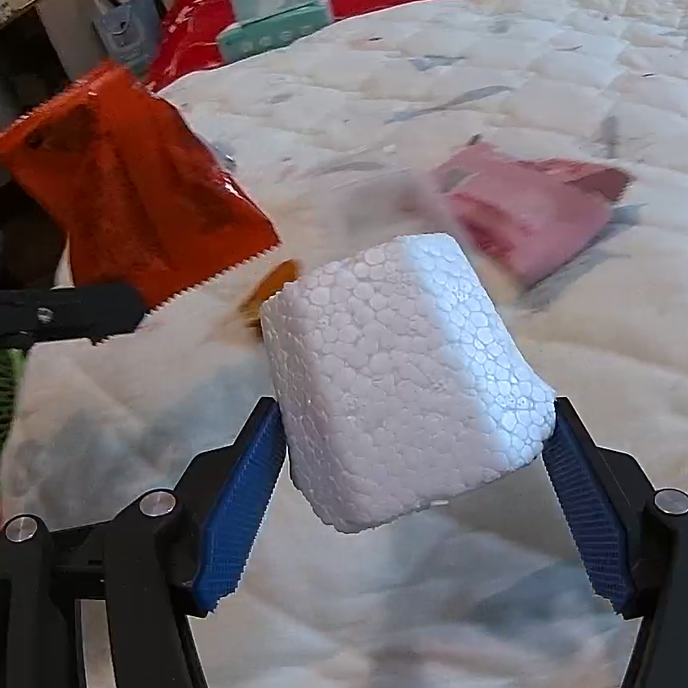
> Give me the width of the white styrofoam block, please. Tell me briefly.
It measures about 5.7 cm.
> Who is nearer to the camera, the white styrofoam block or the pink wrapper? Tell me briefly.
The white styrofoam block is nearer.
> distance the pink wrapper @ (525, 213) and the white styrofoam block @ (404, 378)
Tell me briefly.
Roughly 14.6 cm in a straight line.
